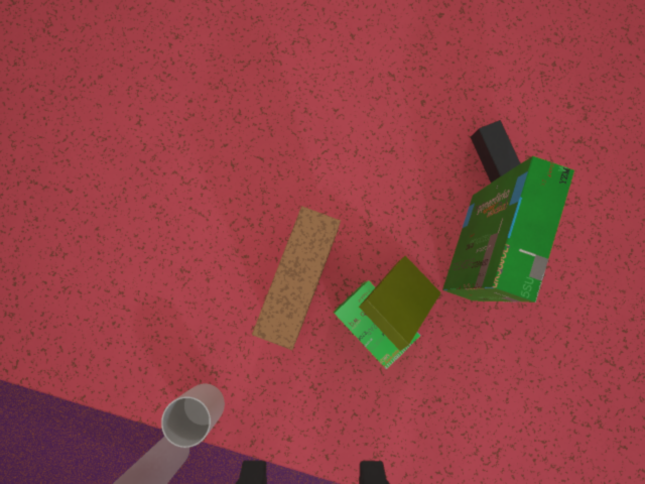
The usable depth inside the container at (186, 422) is 69 millimetres.
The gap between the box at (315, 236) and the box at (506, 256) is 128 millimetres.
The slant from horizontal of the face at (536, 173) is 0°.
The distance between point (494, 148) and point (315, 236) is 244 millimetres.
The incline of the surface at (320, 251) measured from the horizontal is 0°.
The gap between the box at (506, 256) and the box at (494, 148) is 18 millimetres.
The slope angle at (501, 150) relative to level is 0°.
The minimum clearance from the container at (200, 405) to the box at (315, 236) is 84 millimetres.
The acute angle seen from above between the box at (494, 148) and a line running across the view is 68°.
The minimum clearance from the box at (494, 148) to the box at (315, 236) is 186 millimetres.
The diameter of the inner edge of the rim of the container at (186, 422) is 42 millimetres.
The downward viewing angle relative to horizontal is 83°.
